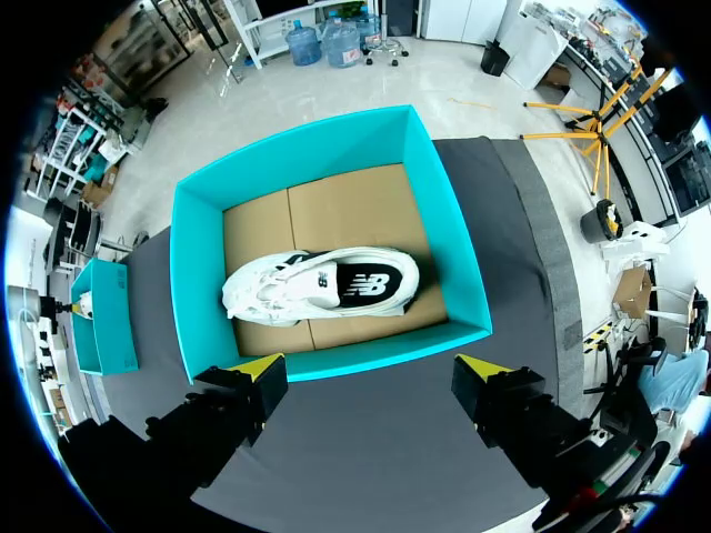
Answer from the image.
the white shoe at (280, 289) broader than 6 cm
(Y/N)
Y

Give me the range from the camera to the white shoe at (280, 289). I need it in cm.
27.1 cm.

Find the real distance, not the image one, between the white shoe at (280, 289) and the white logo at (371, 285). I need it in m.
Estimated: 0.117 m.

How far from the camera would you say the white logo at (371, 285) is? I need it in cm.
It's about 30.6 cm away.

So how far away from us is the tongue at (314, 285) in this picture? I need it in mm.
Roughly 263 mm from the viewpoint.

